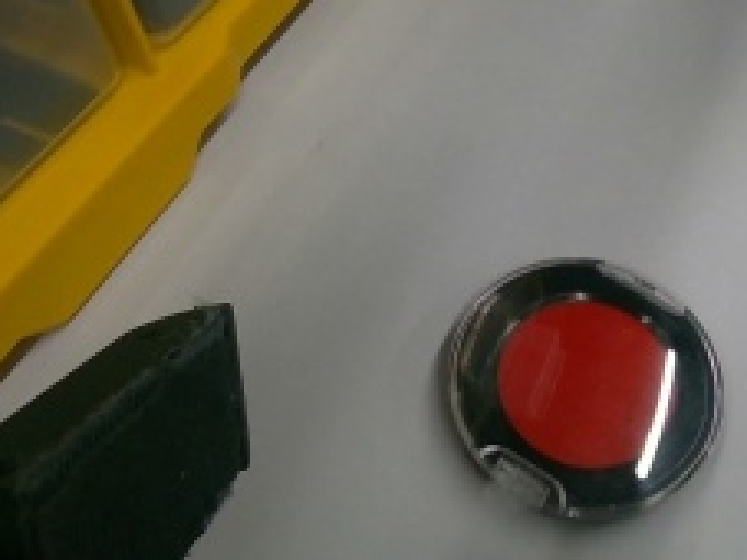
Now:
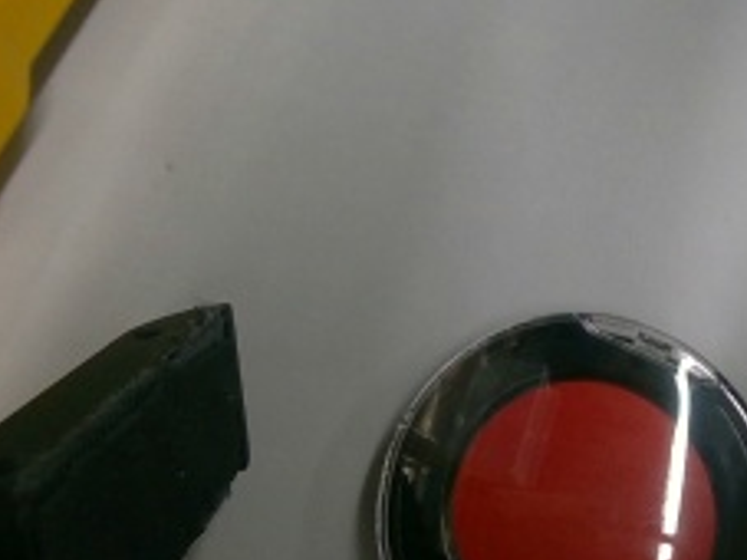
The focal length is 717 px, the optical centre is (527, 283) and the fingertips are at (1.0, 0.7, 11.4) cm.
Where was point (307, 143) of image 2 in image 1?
[415, 139]
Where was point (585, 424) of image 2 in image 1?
[591, 328]
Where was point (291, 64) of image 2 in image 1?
[411, 88]
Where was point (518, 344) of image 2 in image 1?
[551, 272]
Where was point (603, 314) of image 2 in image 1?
[611, 263]
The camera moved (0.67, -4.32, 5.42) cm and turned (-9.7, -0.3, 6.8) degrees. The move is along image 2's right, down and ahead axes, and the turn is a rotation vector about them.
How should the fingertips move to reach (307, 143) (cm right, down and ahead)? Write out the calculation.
Match in image 1: (415, 139)
Lens distortion: small
Without the rotation = (415, 139) rotated by (9.7, 0.3, -6.8) degrees = (389, 23)
Parallax in y = 23 − 143 = -120 px
Pixels from centre = 23 − 283 = -260 px
Depth = (focal length × move down − pixels from centre × move ahead) ÷ parallax = (717 × (-4.32) − (-260) × 5.42) ÷ (-120) = (-3097.44 − (-1409.2)) ÷ (-120) = -1688.24 ÷ (-120) = 14.1 cm
Right of the camera = (x − centre x) × depth ÷ focal length = (307 − 527) × 14.1 ÷ 717 = -4.3 cm
Down from the camera = (y − centre y) × depth ÷ focal length = (143 − 283) × 14.1 ÷ 717 = -2.8 cm
Offset = (right, down, depth) − fingertips = (-4.3, -2.8, 14.1) − (1.0, 0.7, 11.4) = (-5.3, -3.5, 2.7) cm
Between the fingers? no
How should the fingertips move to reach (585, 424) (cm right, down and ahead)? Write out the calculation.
Match in image 1: (591, 328)
Lens distortion: small
Without the rotation = (591, 328) rotated by (9.7, 0.3, -6.8) degrees = (593, 198)
Parallax in y = 198 − 424 = -226 px
Pixels from centre = 198 − 283 = -85 px
Depth = (focal length × move down − pixels from centre × move ahead) ÷ parallax = (717 × (-4.32) − (-85) × 5.42) ÷ (-226) = (-3097.44 − (-460.7)) ÷ (-226) = -2636.74 ÷ (-226) = 11.7 cm
Right of the camera = (x − centre x) × depth ÷ focal length = (585 − 527) × 11.7 ÷ 717 = 0.9 cm
Down from the camera = (y − centre y) × depth ÷ focal length = (424 − 283) × 11.7 ÷ 717 = 2.3 cm
Offset = (right, down, depth) − fingertips = (0.9, 2.3, 11.7) − (1.0, 0.7, 11.4) = (-0.1, 1.6, 0.3) cm
Between the fingers? maybe
